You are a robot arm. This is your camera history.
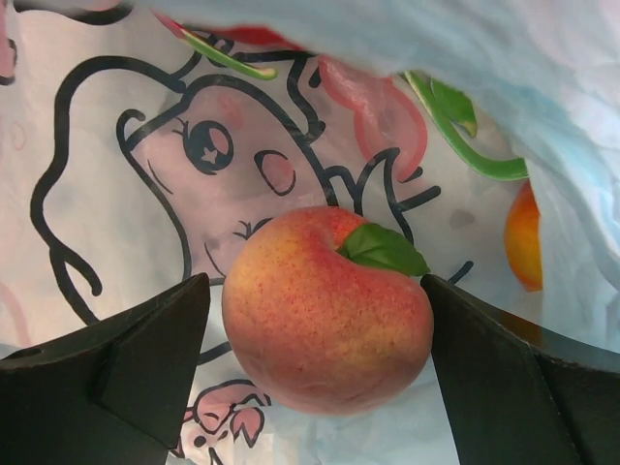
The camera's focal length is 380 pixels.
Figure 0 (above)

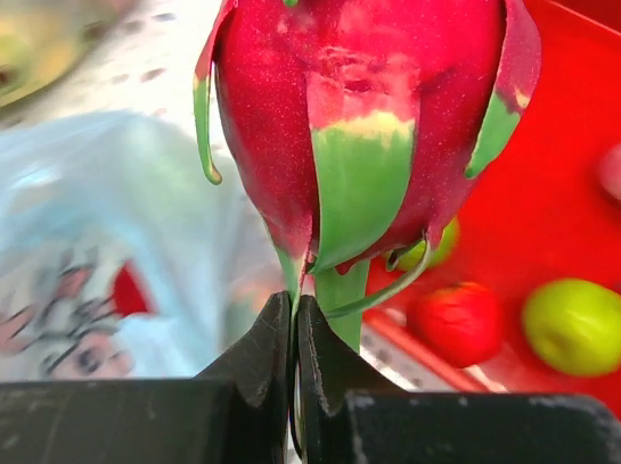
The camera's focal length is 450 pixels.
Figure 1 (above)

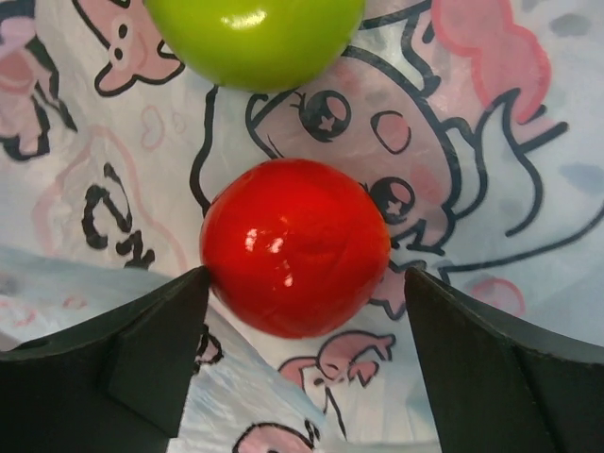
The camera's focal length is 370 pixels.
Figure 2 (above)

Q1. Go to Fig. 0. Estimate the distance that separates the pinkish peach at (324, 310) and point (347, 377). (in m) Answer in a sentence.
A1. My estimate is 0.020 meters.

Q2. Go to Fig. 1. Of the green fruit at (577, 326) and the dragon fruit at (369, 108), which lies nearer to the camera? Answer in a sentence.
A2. The dragon fruit is closest.

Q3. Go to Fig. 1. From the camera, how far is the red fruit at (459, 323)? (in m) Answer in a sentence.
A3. That's 0.335 meters.

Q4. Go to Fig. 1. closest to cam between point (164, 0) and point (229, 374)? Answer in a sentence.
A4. Point (229, 374) is closest.

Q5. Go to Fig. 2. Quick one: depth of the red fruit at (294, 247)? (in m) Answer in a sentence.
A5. I'd say 0.135 meters.

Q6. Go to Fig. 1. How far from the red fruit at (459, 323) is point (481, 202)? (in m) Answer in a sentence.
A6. I'd say 0.145 meters.

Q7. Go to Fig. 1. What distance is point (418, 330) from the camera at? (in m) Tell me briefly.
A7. Estimated at 0.356 meters.

